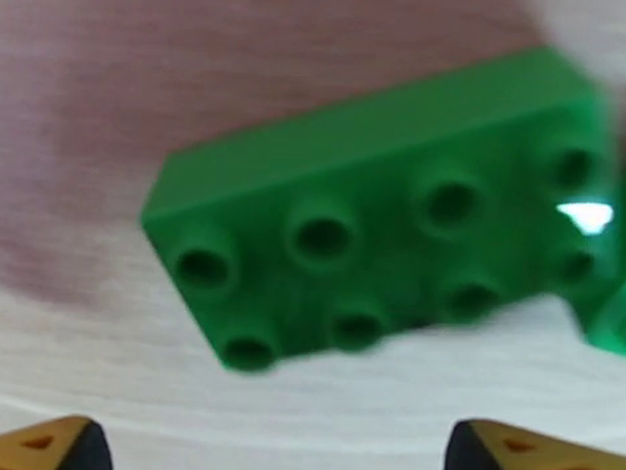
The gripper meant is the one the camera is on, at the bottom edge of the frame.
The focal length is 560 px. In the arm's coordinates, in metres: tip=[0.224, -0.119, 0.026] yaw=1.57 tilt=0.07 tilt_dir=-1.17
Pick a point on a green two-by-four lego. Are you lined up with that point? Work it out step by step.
Green two-by-four lego: pixel (389, 213)
Where the gripper would land: (290, 358)
Gap right in the picture ≈ 0.012 m
Gap up in the picture ≈ 0.050 m
Picture right, in the arm's axes = (cos(yaw), sin(yaw)) = (cos(1.57), sin(1.57)) = (0.001, 1.000)
Picture up, in the arm's axes = (-sin(yaw), cos(yaw)) = (-1.000, 0.001)
Move = gap right × picture right + gap up × picture up = 0.012 × (0.001, 1.000) + 0.050 × (-1.000, 0.001) = (-0.050, 0.012) m
Target = tip + move = (0.224, -0.119) + (-0.050, 0.012) = (0.174, -0.107) m
Length of the move = √((-0.050)² + 0.012²) = 0.051 m
Lined up (within 0.02 m)? 0.051 ≥ 0.02, so no
